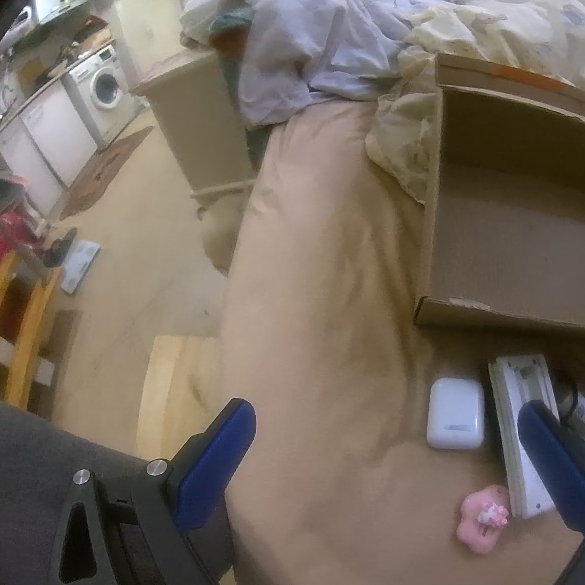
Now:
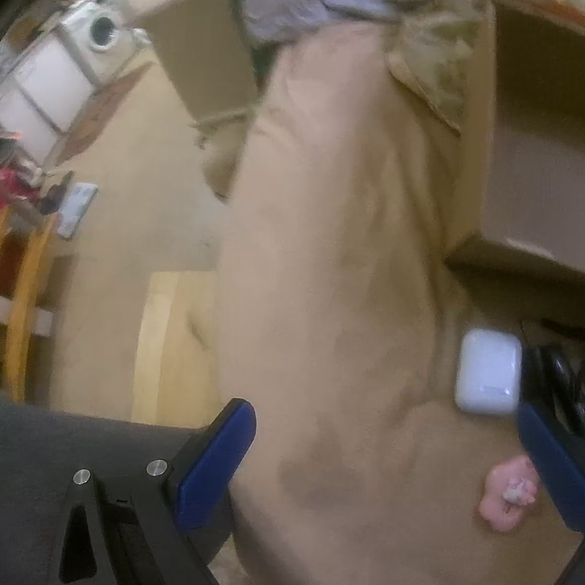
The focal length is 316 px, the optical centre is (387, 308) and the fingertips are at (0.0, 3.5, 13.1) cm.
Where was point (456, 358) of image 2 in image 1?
[426, 403]
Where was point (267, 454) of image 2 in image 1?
[261, 489]
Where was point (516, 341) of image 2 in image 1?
[478, 386]
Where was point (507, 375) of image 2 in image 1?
[473, 415]
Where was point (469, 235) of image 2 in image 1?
[421, 299]
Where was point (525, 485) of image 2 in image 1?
[497, 509]
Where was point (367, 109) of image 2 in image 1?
[345, 190]
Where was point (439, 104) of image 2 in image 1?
[407, 182]
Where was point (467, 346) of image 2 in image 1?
[435, 393]
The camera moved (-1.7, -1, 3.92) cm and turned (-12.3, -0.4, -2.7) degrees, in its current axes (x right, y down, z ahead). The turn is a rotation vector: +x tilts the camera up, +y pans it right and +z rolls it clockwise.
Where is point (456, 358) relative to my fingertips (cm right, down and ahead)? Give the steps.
Same point in image 1: (426, 403)
Lens distortion: small
With the camera's turn undone = (426, 403) rotated by (12.3, 0.4, 2.7) degrees = (424, 334)
Parallax in x = 424 - 456 = -32 px
Pixels from centre = 424 - 387 = 37 px
Depth = (focal length × move right - pixels from centre × move ahead) / parallax = (316 × (-1.7) - 37 × 3.92) / (-32) = (-537.2 - 145.04) / (-32) = -682.24 / (-32) = 21.3 cm
Right of the camera ≈ 4.8 cm
Down from the camera ≈ 3.4 cm
From the fingertips = (right, down, depth) - fingertips = (4.8, 3.4, 21.3) - (0.0, 3.5, 13.1) = (4.8, -0.1, 8.2) cm
If I closed now, would that point be between the fingertips? no
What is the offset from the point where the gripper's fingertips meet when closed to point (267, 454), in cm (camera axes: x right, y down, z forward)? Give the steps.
Same point in image 1: (261, 489)
Lens distortion: too large to triangulate
Estimated depth ≈ 18.5 cm
Right of the camera ≈ -8.1 cm
Down from the camera ≈ 9.8 cm
From the fingertips = (right, down, depth) - fingertips = (-8.1, 9.8, 18.5) - (0.0, 3.5, 13.1) = (-8.1, 6.3, 5.4) cm
If I closed now, would that point be between the fingertips? no
